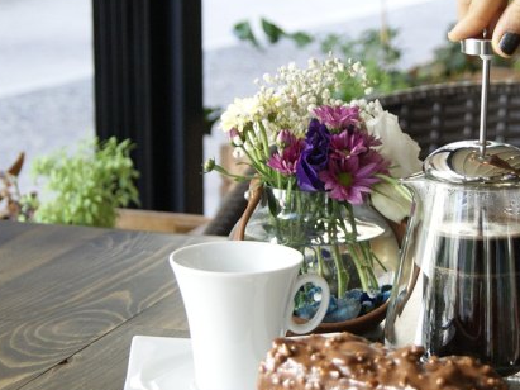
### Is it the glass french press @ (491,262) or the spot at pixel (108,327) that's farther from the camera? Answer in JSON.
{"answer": "spot at pixel (108,327)"}

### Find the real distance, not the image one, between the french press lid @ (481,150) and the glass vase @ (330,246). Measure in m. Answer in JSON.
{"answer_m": 0.17}

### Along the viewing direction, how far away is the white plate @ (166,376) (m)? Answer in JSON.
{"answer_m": 1.32}

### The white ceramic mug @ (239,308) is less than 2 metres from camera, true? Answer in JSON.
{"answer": true}

